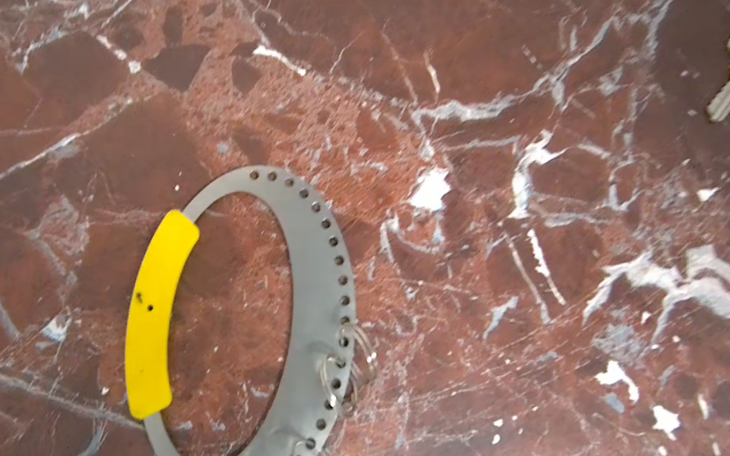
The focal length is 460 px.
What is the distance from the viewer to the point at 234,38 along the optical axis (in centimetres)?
22.3

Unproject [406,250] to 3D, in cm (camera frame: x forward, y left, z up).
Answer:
(21.3, -1.5, -1.0)

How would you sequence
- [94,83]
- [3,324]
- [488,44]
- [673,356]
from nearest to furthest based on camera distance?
[3,324], [94,83], [673,356], [488,44]

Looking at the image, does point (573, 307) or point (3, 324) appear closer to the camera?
point (3, 324)

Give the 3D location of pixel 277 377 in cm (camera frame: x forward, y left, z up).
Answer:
(18.7, 3.6, -5.8)

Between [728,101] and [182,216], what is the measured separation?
0.251 metres

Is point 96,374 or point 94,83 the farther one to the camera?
point 94,83

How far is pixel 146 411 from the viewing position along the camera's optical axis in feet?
0.545

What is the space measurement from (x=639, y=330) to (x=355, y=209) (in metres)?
0.125

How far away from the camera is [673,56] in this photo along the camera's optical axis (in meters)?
0.266

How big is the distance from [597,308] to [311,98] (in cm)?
14.9

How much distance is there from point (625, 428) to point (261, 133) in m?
0.188

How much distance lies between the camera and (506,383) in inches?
8.15

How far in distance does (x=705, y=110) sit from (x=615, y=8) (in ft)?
0.196

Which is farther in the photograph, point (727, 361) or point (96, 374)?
point (727, 361)

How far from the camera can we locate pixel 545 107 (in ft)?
0.807

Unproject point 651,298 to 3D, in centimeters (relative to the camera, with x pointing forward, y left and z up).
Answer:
(23.0, -11.4, -2.9)

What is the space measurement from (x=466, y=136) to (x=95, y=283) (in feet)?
0.583

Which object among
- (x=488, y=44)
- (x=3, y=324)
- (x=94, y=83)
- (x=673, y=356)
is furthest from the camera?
(x=488, y=44)

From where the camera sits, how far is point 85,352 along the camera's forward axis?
170 millimetres

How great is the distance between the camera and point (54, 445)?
0.158 metres

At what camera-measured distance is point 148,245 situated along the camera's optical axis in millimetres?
188

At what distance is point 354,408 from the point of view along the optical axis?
0.622ft
